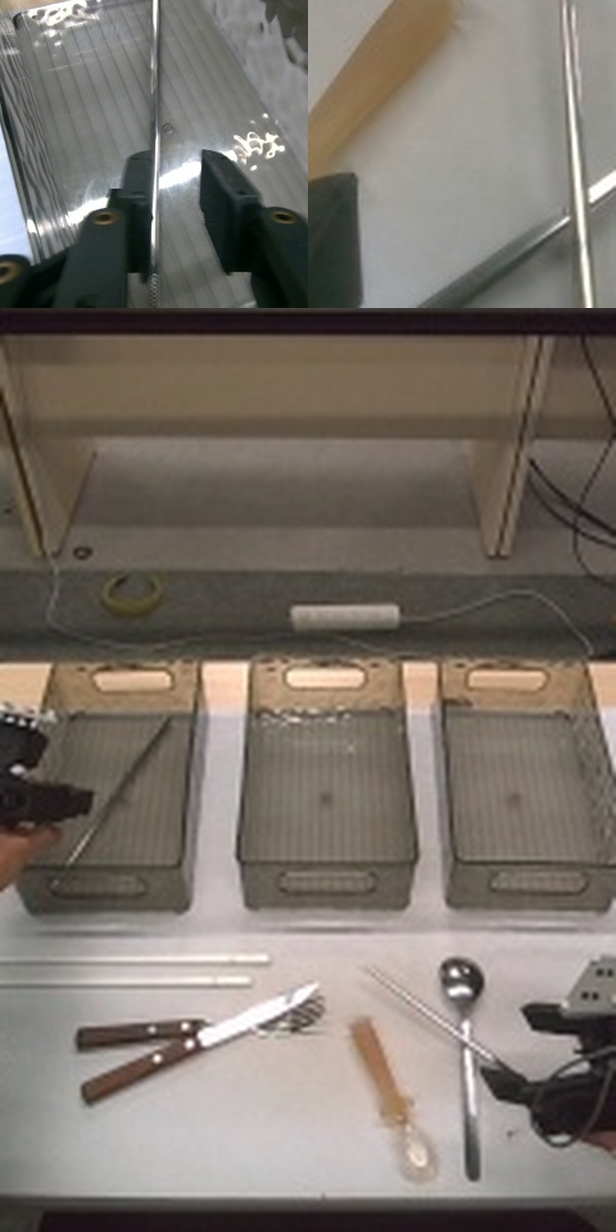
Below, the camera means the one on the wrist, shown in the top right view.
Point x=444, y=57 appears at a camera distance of 20.6 cm.
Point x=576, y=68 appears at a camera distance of 19.7 cm.
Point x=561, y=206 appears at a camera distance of 17.5 cm.
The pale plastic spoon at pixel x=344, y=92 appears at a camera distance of 18.8 cm.
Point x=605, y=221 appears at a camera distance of 17.1 cm.
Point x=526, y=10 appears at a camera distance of 21.2 cm.
